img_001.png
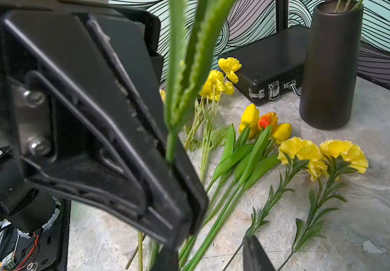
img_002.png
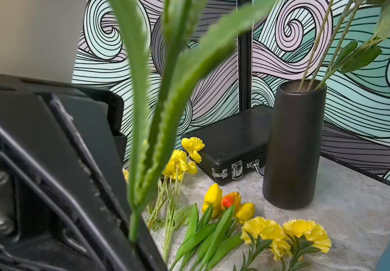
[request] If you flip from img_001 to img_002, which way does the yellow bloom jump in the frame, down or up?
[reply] down
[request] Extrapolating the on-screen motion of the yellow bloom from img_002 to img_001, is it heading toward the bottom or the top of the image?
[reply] the top
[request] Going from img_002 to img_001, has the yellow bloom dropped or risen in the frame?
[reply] risen
